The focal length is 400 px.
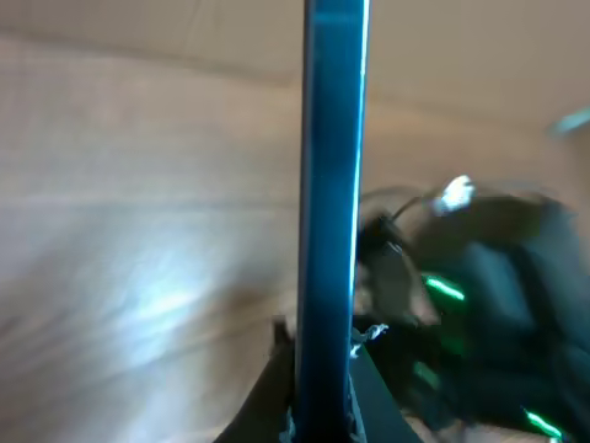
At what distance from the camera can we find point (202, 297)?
15.24 inches

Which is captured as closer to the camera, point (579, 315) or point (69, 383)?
point (579, 315)

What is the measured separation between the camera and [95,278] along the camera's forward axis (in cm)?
34.6

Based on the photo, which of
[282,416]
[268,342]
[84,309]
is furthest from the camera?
[268,342]

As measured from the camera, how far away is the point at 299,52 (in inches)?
18.43

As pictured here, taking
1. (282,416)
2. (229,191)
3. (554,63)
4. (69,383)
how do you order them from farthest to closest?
(554,63)
(229,191)
(69,383)
(282,416)

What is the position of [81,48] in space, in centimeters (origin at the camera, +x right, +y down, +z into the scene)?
(-21.2, -17.2, 40.0)

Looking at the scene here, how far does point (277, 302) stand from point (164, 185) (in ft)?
0.546

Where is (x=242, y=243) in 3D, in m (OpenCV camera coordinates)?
(-0.055, 0.023, 0.425)

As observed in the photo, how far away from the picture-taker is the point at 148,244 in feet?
1.236

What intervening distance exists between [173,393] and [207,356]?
4.1 cm

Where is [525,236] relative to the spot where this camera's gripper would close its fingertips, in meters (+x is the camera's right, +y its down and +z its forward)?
(0.092, -0.028, 0.064)

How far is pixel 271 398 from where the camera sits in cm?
6.5

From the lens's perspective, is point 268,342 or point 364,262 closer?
point 364,262

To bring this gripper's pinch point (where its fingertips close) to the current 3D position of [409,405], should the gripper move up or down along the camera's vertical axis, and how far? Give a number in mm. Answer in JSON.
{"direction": "down", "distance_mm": 70}

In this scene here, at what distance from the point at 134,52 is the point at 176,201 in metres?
0.164

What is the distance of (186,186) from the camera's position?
41.3 centimetres

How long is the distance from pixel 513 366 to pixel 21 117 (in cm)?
41.6

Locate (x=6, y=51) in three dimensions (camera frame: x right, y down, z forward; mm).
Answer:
(-262, -155, 367)

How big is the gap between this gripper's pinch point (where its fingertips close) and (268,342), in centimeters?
32.4

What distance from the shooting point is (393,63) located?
52.6 cm

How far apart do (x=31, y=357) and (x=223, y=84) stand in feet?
1.101

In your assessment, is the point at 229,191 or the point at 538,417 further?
the point at 229,191

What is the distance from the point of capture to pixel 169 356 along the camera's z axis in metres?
0.356

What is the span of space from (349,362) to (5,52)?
0.439m

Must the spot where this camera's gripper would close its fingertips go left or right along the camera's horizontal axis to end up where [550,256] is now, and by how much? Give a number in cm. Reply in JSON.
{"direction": "right", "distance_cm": 9.9}

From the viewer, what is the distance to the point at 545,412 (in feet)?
0.589
